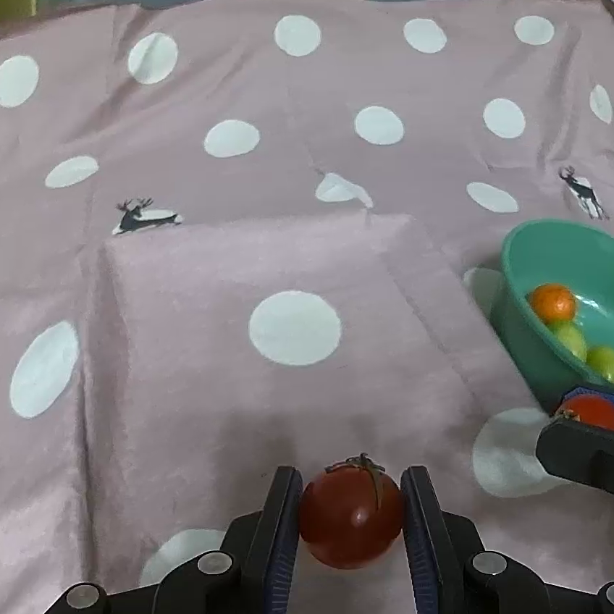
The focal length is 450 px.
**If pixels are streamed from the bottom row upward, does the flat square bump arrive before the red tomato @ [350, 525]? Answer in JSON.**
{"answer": "no"}

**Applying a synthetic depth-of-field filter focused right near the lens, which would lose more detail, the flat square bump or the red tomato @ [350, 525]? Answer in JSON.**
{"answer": "the flat square bump"}

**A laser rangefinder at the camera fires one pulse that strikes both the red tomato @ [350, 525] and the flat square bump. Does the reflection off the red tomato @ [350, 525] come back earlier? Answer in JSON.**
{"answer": "yes"}

